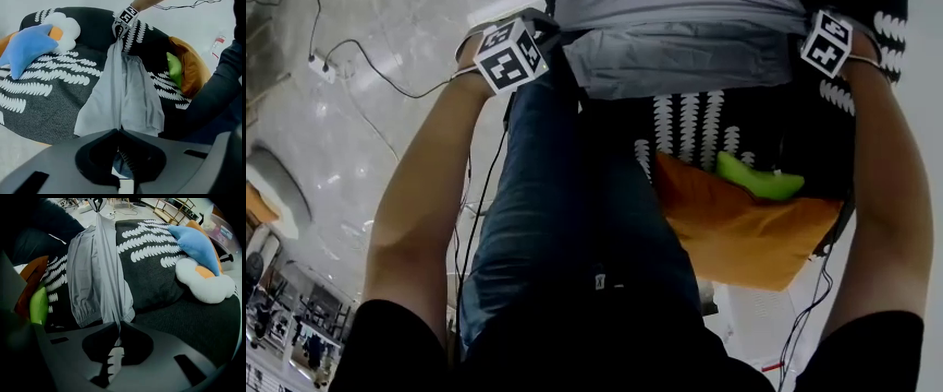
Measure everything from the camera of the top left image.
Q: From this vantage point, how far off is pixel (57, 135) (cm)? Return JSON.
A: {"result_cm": 13.6}
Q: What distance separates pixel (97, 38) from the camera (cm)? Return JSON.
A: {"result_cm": 40.2}
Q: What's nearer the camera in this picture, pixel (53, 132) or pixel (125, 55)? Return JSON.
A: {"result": "pixel (53, 132)"}
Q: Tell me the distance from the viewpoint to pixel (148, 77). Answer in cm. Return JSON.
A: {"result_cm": 37.2}
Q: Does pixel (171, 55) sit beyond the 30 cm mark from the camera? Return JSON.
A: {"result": true}
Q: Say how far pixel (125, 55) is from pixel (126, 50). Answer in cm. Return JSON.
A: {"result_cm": 6.8}
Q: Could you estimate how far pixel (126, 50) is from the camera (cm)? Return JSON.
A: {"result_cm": 49.0}
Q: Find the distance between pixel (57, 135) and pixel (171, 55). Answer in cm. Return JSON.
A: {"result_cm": 80.4}
